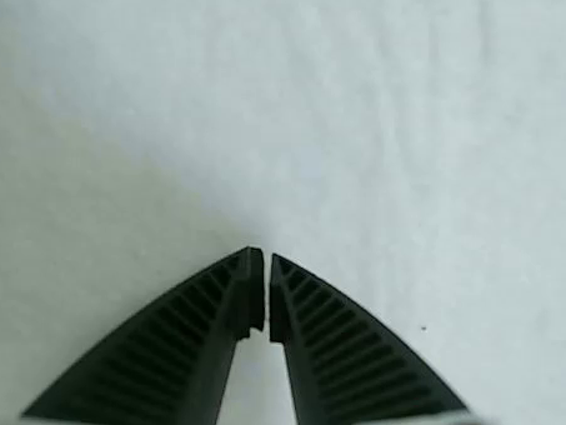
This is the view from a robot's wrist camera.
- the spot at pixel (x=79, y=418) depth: 82 millimeters
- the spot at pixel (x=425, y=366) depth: 93 millimeters
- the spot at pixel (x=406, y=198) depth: 129 millimeters
